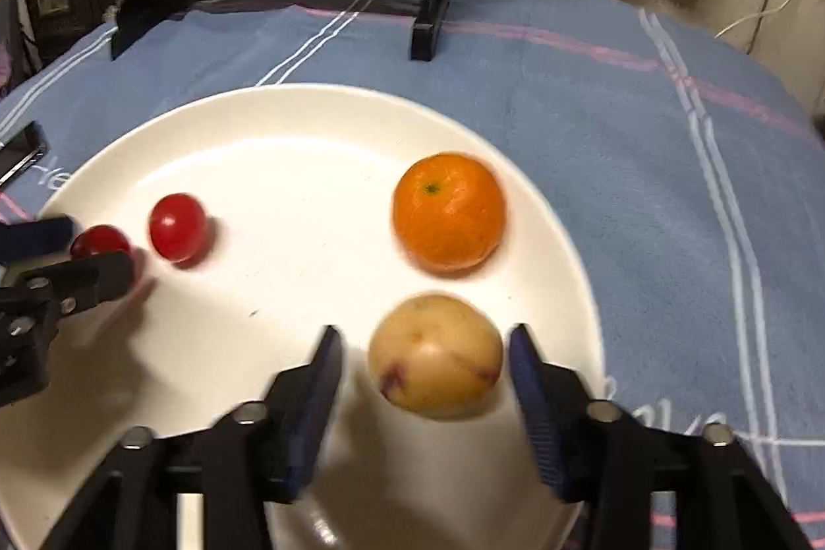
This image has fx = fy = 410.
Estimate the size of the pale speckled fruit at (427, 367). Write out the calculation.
True span ≈ 3.4 cm
Endpoints: (401, 407), (470, 305)
Span in pixels = sqrt((470 - 401)^2 + (407 - 305)^2) = 123 px
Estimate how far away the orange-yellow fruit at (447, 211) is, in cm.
14.8
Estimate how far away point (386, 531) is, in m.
0.100
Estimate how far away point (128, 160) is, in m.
0.168
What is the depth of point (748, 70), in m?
0.323
